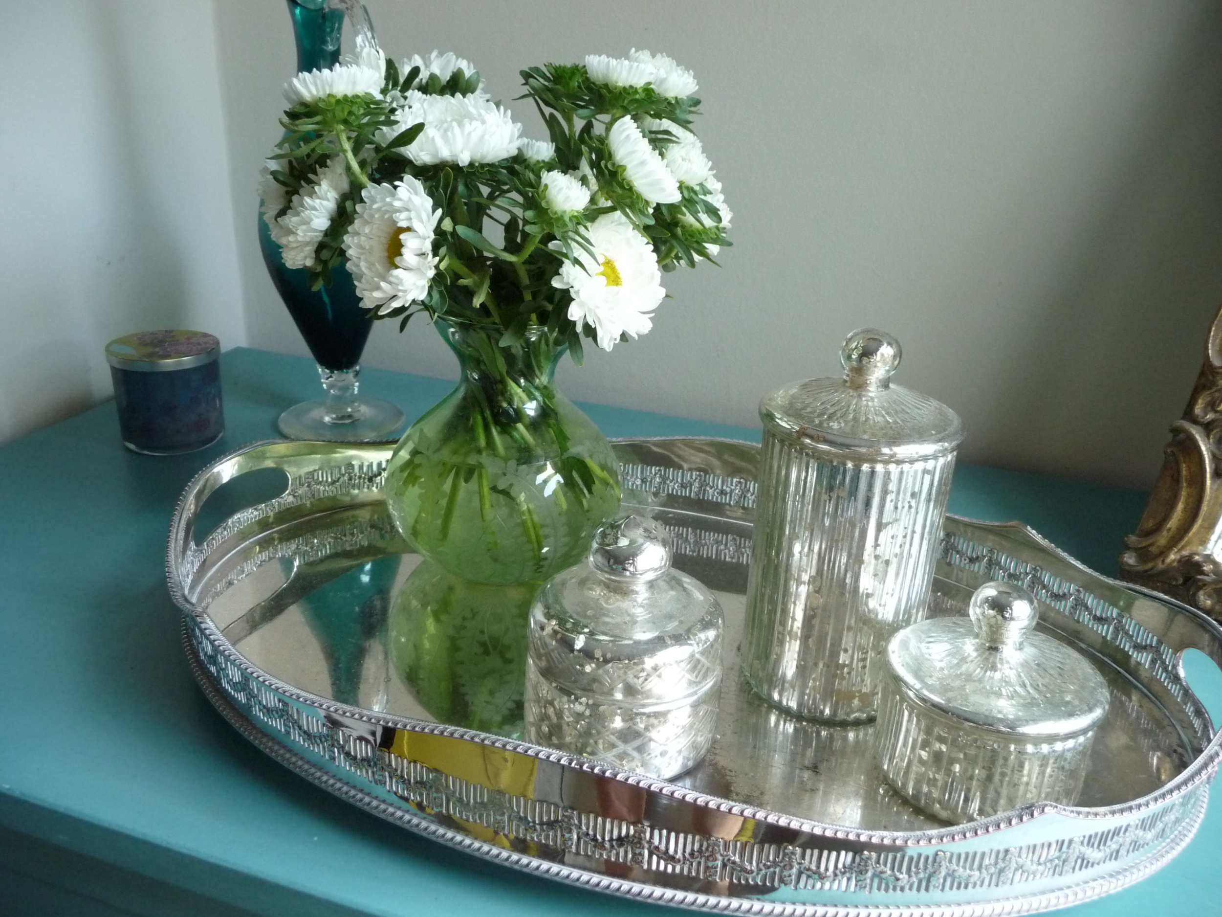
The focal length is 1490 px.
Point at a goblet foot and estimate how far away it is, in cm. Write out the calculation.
Pixel: (341, 413)
Edge pixels: (280, 414), (402, 412)
Size in the image = sqrt((402 - 280)^2 + (414 - 412)^2) = 122 px
Real size ≈ 8.6 cm
Distance = focal length * real size / size in the image = 1490 * 8.6 / 122 = 105.0 cm
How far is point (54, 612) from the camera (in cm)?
79.0
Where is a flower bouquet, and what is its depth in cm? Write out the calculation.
Pixel: (499, 270)
Edge pixels: (466, 61), (528, 578)
Size in the image = sqrt((528 - 466)^2 + (578 - 61)^2) = 521 px
Real size ≈ 24.8 cm
Distance = focal length * real size / size in the image = 1490 * 24.8 / 521 = 70.9 cm
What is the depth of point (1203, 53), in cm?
88.6
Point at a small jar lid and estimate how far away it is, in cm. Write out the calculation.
Pixel: (1000, 669)
Edge pixels: (892, 637), (1107, 703)
Size in the image = sqrt((1107 - 892)^2 + (703 - 637)^2) = 225 px
Real size ≈ 9.9 cm
Distance = focal length * real size / size in the image = 1490 * 9.9 / 225 = 65.6 cm
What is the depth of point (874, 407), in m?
0.70
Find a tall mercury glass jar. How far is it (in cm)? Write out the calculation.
Pixel: (842, 531)
Edge pixels: (805, 714), (883, 333)
Size in the image = sqrt((883 - 805)^2 + (714 - 333)^2) = 389 px
Real size ≈ 18.5 cm
Distance = focal length * real size / size in the image = 1490 * 18.5 / 389 = 70.9 cm
